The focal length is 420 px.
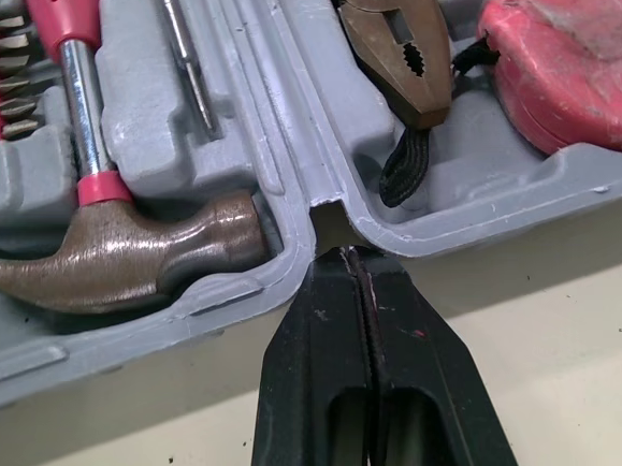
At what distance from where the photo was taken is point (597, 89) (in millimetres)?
99

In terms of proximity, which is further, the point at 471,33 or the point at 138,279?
the point at 471,33

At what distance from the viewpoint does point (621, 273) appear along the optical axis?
0.106 meters

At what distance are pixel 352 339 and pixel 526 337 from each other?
0.060 m

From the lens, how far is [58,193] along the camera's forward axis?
104 millimetres

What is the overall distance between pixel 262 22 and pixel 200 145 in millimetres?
40

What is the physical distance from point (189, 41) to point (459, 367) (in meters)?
0.111

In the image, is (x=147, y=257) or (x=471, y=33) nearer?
(x=147, y=257)

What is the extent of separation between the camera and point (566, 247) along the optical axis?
4.17 inches

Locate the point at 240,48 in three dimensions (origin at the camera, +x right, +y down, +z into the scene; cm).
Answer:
(-1.9, -5.0, 11.5)

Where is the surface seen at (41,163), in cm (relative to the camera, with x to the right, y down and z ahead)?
(-6.9, -1.8, 10.7)

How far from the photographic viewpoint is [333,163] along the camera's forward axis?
10.3 cm

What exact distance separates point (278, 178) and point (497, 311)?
0.207 feet

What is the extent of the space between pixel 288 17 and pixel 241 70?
0.072ft

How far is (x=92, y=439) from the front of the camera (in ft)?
0.326

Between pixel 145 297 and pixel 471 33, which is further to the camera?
pixel 471 33

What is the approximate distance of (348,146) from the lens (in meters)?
0.105

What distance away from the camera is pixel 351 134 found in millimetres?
105

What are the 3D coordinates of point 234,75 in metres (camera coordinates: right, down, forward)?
(-0.020, -0.042, 0.111)

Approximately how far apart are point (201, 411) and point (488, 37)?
12.0 cm

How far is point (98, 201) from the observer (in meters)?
0.103
